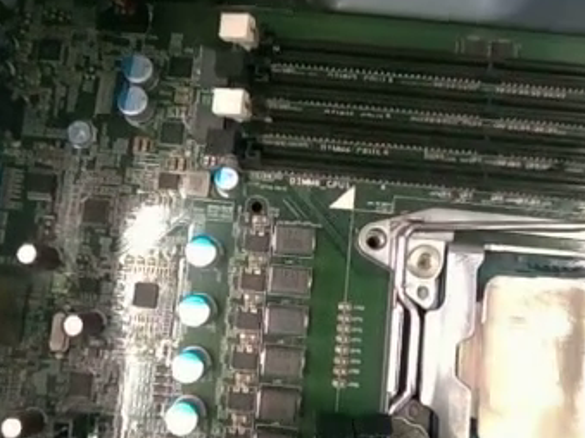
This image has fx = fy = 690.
camera-to-green circuit board @ (87, 275) distance (centimeters) = 18.3
camera-to-pixel (573, 159) distance (centimeters) = 18.2
camera-to-pixel (107, 404) distance (centimeters) = 17.9
camera-to-pixel (26, 319) distance (centimeters) = 18.1
camera-to-pixel (375, 235) distance (centimeters) = 18.3
